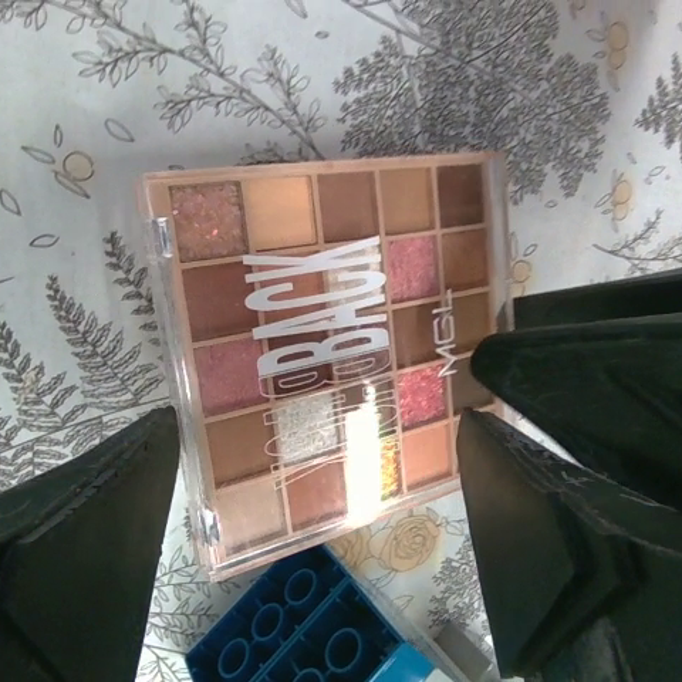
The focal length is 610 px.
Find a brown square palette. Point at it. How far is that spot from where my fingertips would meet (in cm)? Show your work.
Where the fingertips would meet: pixel (327, 424), depth: about 14.9 cm
Brown square palette: pixel (331, 262), depth: about 15.9 cm
Ahead = object depth - fingertip depth = 15.9 - 14.9 = 1.0 cm
Right of the fingertips: about 0.1 cm
Down from the fingertips: about -4.1 cm
Total distance = sqrt(ahead^2 + right^2 + down^2) = sqrt(1.0^2 + 0.1^2 + (-4.1)^2) = 4.2 cm
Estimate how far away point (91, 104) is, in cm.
15.7
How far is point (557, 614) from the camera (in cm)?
8.6
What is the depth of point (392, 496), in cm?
17.8
